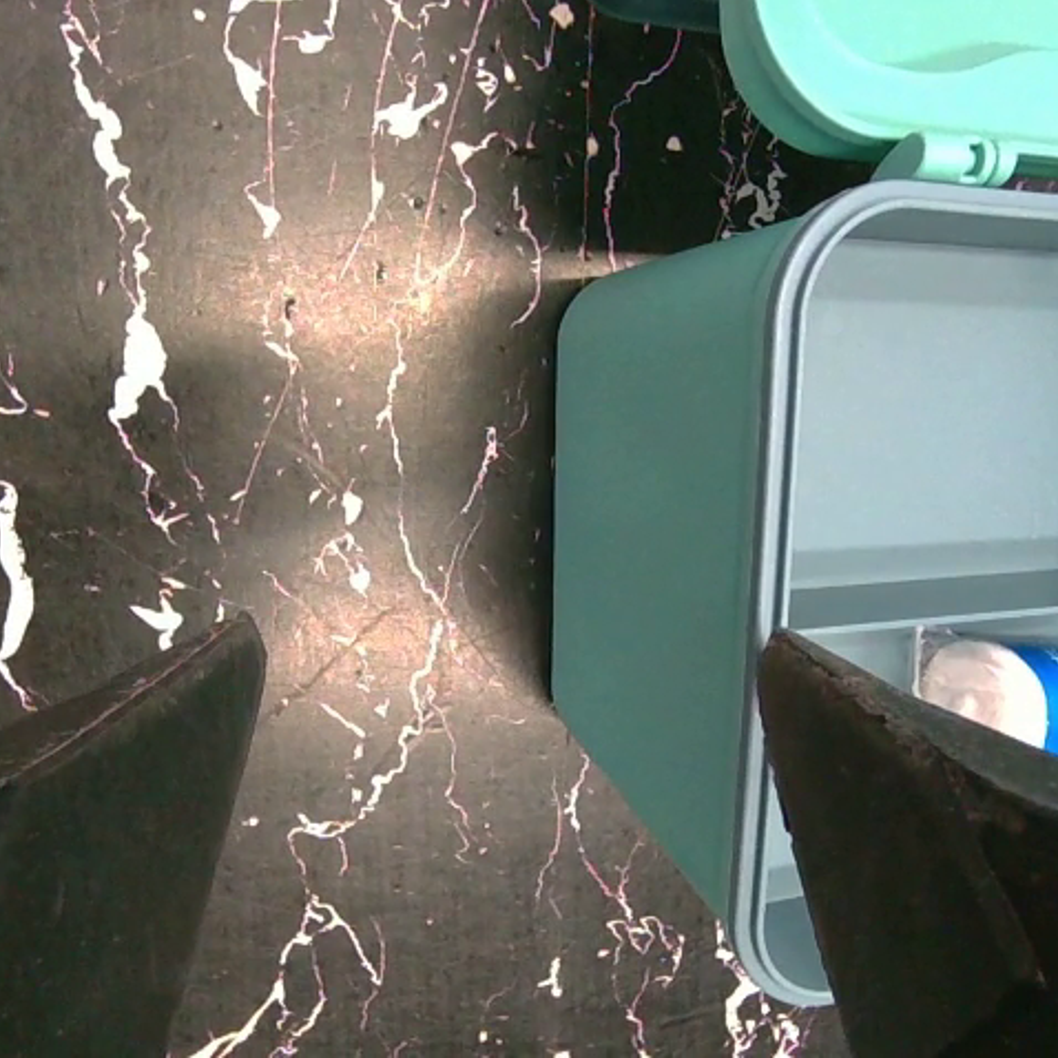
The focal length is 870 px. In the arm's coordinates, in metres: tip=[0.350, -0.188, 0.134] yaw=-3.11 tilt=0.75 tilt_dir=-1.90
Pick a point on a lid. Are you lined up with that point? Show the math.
Lid: pixel (1045, 85)
Spot straight below the gripper: (388, 530)
Gap right in the picture ≈ 0.104 m
Gap up in the picture ≈ 0.100 m
Picture right, in the arm's axes = (cos(yaw), sin(yaw)) = (cos(-3.11), sin(-3.11)) = (-1.000, -0.032)
Picture up, in the arm's axes = (-sin(yaw), cos(yaw)) = (0.032, -1.000)
Move = gap right * picture right + gap up * picture up = 0.104 * (-1.000, -0.032) + 0.100 * (0.032, -1.000) = (-0.101, -0.103) m
Goal = tip + move = (0.350, -0.188) + (-0.101, -0.103) = (0.249, -0.291) m
Length of the move = sqrt((-0.101)^2 + (-0.103)^2) = 0.144 m
Lined up (within 0.02 m)? 0.144 >= 0.02, so no
